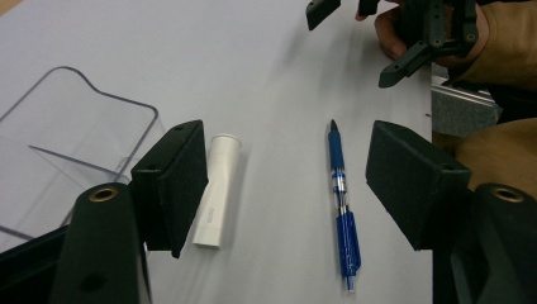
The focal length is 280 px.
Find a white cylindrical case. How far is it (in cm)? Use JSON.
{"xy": [222, 160], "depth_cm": 21.7}
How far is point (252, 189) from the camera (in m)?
0.231
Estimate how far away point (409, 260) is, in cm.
20.7
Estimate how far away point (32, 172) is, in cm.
23.0
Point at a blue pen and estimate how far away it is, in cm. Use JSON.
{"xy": [347, 236], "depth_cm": 20.6}
